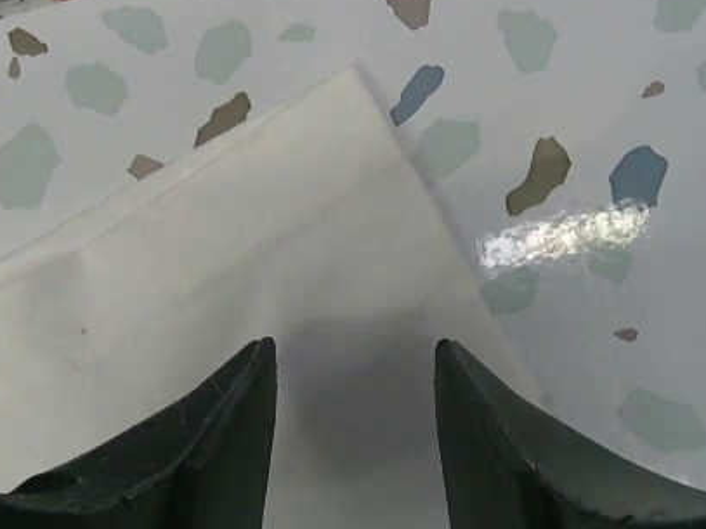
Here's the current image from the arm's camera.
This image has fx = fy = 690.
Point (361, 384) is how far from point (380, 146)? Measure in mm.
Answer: about 55 millimetres
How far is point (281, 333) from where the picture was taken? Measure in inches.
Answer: about 6.3 inches
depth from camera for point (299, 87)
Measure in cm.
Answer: about 16.0 centimetres
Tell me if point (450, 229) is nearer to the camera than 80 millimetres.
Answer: no
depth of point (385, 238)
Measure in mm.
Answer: about 159 millimetres
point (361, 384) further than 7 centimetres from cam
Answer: yes
